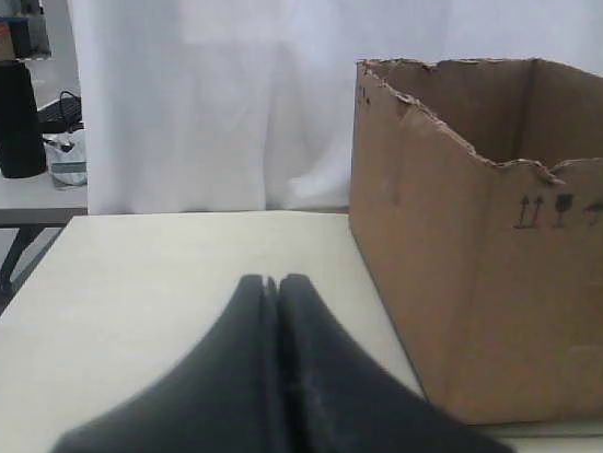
Which lies at the greater depth: point (x=488, y=114) or point (x=406, y=151)? Answer: point (x=488, y=114)
distance from camera to point (x=131, y=267)? Roughly is fine. Answer: 58 cm
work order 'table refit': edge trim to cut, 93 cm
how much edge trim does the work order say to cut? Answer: the work order says to cut 93 cm of edge trim.
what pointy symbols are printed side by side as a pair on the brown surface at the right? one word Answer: arrows
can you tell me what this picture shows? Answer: a dark gripper reaches over a pale table with an open cardboard box on the right and a white curtain hanging behind.
How much farther off is the black cylinder at (x=12, y=122) than the wider box at (x=502, y=285)? Roughly is fine. Answer: 59 cm
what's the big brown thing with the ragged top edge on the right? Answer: it's an open cardboard box.
